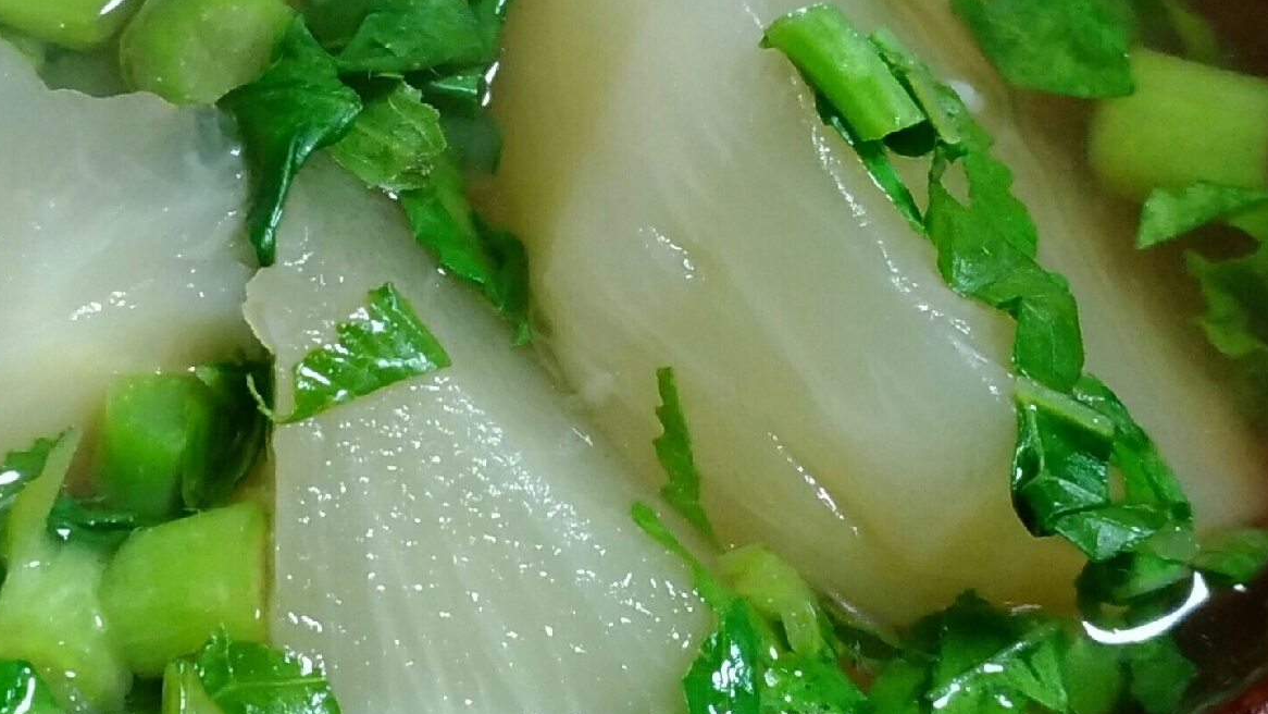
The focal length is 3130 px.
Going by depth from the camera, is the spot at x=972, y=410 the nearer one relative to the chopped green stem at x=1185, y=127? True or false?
True
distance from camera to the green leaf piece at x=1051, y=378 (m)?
About 0.156 metres
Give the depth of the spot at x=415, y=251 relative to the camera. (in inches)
About 6.4 inches
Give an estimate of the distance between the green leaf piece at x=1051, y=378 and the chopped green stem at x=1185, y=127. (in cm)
About 2.9 centimetres
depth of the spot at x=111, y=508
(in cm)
About 15.9 centimetres
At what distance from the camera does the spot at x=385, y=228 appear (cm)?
About 16.2 centimetres
